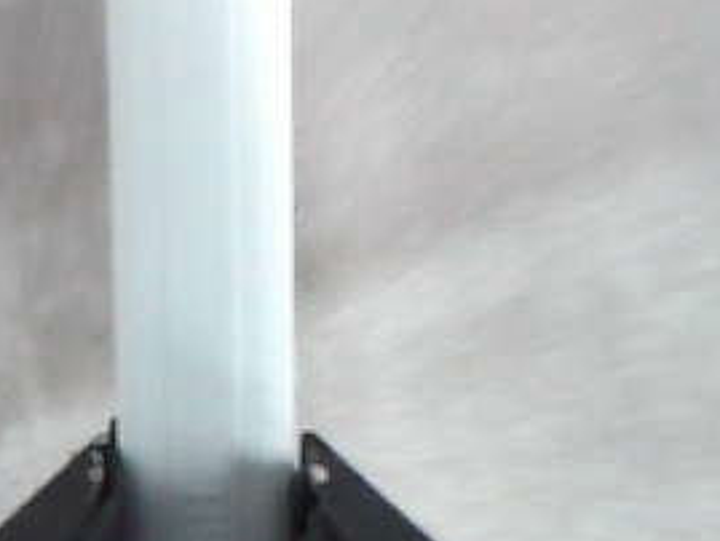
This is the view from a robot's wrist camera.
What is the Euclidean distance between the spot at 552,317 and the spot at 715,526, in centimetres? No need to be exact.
5
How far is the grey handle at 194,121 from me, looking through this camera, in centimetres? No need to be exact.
11
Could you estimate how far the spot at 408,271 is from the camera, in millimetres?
220
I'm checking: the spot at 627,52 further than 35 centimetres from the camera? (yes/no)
no
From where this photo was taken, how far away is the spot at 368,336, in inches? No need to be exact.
9
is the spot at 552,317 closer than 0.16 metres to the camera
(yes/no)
no
